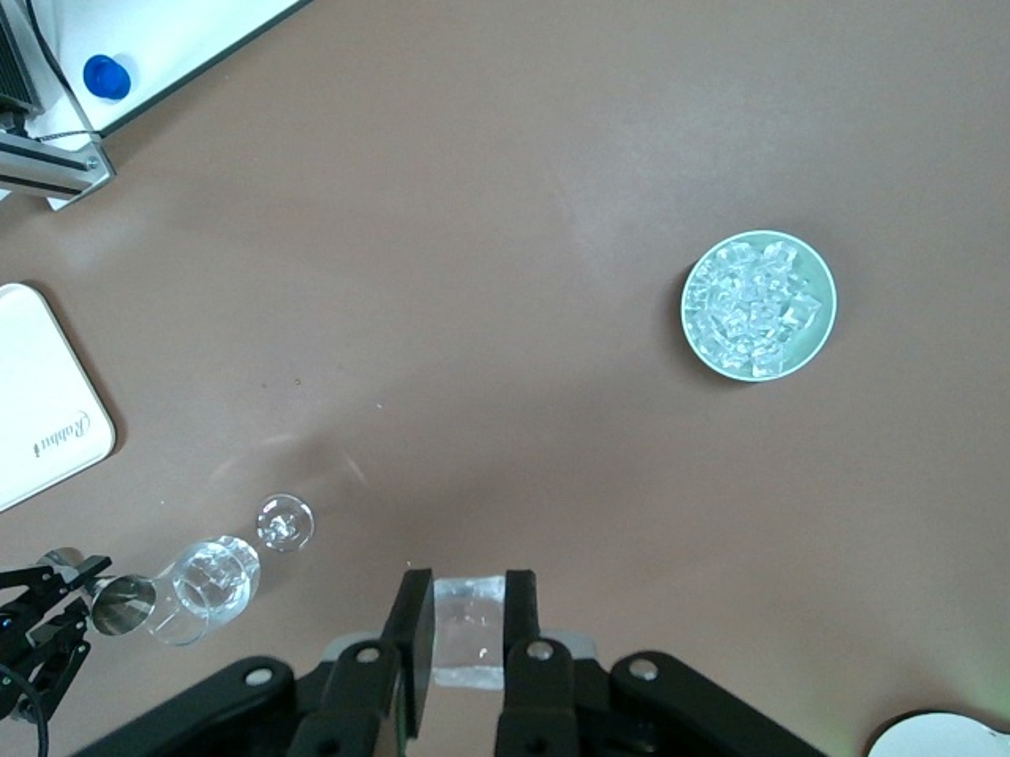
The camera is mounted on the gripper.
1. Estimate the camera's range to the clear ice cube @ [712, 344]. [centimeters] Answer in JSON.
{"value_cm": 56.9}
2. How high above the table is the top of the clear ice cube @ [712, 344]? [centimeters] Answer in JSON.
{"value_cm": 3.7}
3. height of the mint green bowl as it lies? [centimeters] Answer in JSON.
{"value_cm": 5.2}
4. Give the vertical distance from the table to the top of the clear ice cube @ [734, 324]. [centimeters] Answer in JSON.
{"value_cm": 3.2}
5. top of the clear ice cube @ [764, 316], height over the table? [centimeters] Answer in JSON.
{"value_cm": 3.2}
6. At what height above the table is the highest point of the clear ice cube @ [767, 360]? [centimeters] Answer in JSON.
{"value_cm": 4.2}
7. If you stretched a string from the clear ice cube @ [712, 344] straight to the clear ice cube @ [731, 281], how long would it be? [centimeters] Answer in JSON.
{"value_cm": 6.1}
